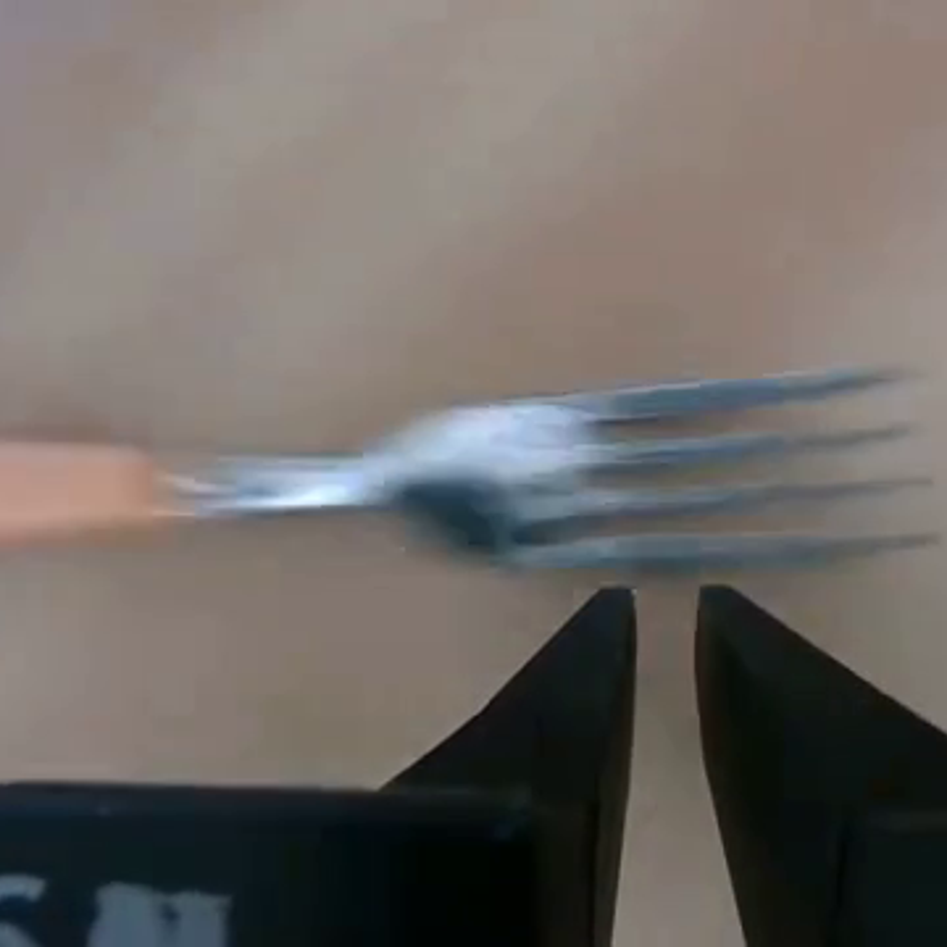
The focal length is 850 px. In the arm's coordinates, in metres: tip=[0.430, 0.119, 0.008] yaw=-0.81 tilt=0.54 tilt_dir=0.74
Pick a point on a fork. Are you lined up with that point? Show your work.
Fork: pixel (522, 477)
Going straight down, the gripper lands at: (652, 631)
Gap right in the image ≈ -0.018 m
Gap up in the image ≈ 0.021 m
Image right, in the arm's axes = (cos(yaw), sin(yaw)) = (cos(-0.81), sin(-0.81)) = (0.689, -0.724)
Image up, in the arm's axes = (-sin(yaw), cos(yaw)) = (0.724, 0.689)
Move = gap right * image right + gap up * image up = -0.018 * (0.689, -0.724) + 0.021 * (0.724, 0.689) = (0.003, 0.028) m
Target = tip + move = (0.430, 0.119) + (0.003, 0.028) = (0.433, 0.147) m
Distance to move = sqrt(0.003^2 + 0.028^2) = 0.028 m
Lined up (within 0.02 m)? 0.028 >= 0.02, so no
